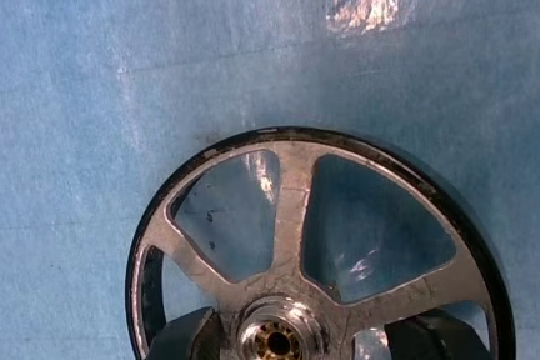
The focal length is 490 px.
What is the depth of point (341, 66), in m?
0.10
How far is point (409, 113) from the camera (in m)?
0.10
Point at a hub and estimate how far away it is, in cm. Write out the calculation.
Location: (279, 334)
Edge pixels: (238, 340), (323, 340)
Size in the image = 323 - 238 = 85 px
Physical size ≈ 1.8 cm
Distance from the camera = focal length × physical size / size in the image = 490 × 1.8 / 85 = 10.4 cm
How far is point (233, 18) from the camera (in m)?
0.10
